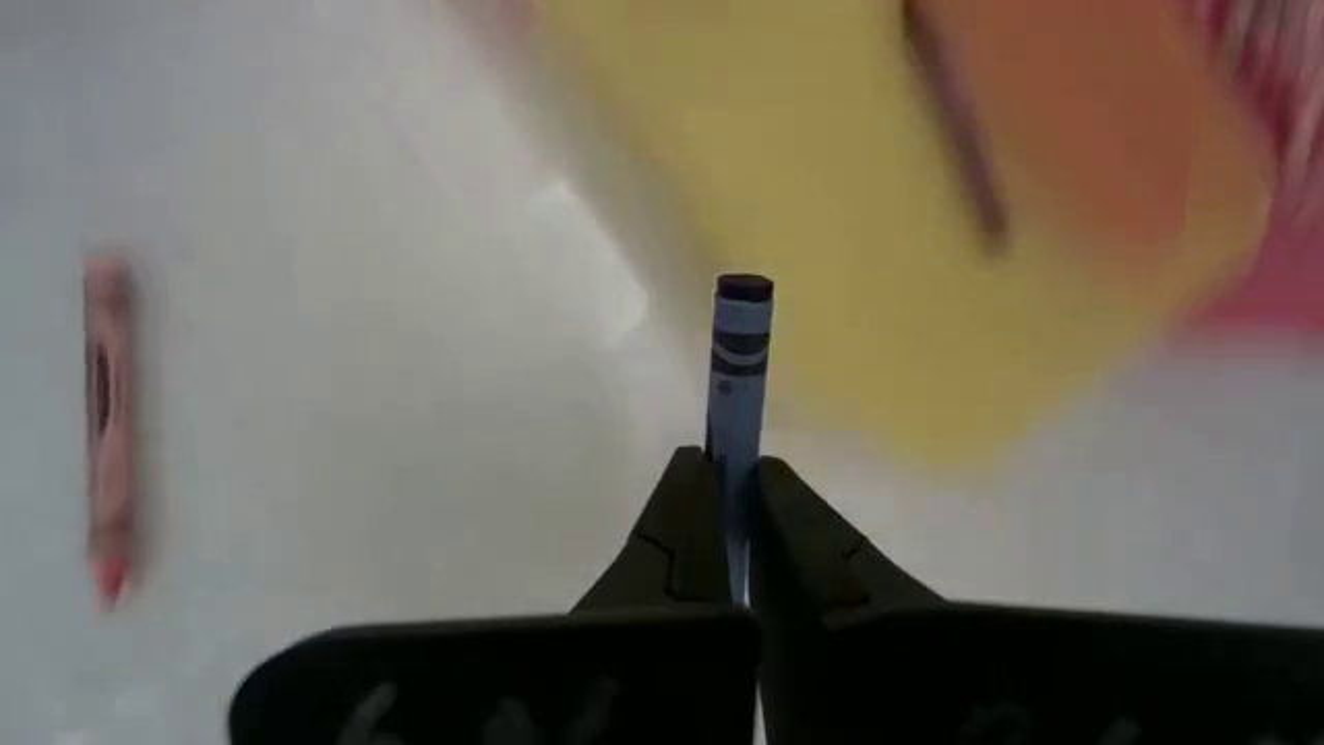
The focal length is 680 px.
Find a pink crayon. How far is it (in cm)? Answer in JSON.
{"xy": [108, 282], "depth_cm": 19.4}
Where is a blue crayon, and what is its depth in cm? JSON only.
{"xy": [741, 307], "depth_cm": 9.2}
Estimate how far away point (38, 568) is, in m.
0.186
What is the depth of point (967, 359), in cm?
23.1
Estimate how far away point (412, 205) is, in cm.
20.8
